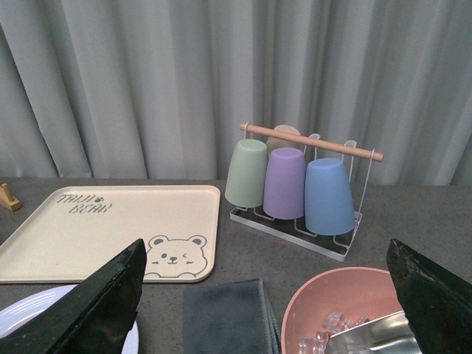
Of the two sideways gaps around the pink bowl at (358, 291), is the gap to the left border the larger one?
yes
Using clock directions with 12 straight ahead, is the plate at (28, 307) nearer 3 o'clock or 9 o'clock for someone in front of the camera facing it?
3 o'clock
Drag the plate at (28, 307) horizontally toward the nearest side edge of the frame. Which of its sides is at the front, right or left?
left
